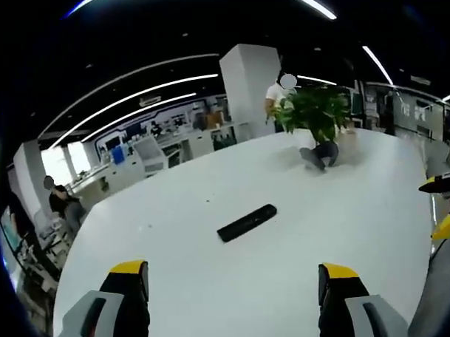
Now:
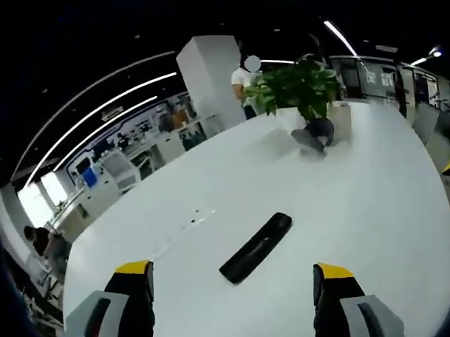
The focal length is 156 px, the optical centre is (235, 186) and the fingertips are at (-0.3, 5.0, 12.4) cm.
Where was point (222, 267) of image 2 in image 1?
[219, 230]
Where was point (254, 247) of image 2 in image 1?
[245, 222]
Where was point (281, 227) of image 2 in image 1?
[268, 214]
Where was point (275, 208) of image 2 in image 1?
[269, 202]
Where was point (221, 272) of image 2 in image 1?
[217, 232]
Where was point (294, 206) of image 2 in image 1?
[283, 203]
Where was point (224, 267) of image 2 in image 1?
[221, 230]
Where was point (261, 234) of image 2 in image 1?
[252, 215]
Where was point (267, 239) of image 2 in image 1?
[256, 220]
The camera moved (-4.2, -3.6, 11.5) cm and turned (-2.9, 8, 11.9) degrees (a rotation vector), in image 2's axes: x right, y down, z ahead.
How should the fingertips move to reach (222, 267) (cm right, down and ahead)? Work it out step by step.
In image 1: (219, 230)
Lens distortion: too large to triangulate
Depth by eye ≈ 22.5 cm
Right of the camera ≈ -2.1 cm
Down from the camera ≈ 13.0 cm
From the fingertips = (right, down, depth) - fingertips = (-2.1, 13.0, 22.5) - (-0.3, 5.0, 12.4) = (-1.8, 8.0, 10.1) cm
Between the fingers? no
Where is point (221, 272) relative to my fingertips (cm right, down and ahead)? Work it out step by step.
In image 1: (217, 232)
Lens distortion: too large to triangulate
Depth by eye ≈ 21.8 cm
Right of the camera ≈ -2.3 cm
Down from the camera ≈ 13.5 cm
From the fingertips = (right, down, depth) - fingertips = (-2.3, 13.5, 21.8) - (-0.3, 5.0, 12.4) = (-2.0, 8.5, 9.4) cm
Between the fingers? no
